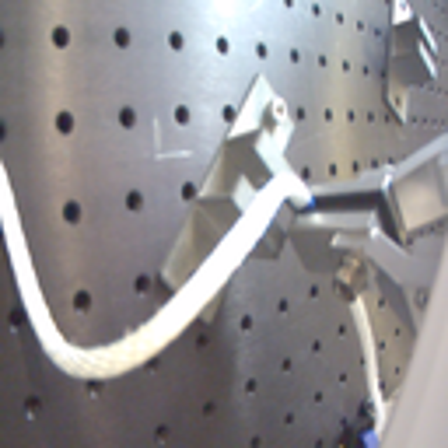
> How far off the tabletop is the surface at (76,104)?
0.000 m
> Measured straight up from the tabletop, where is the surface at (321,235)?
0.055 m
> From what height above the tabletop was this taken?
0.131 m
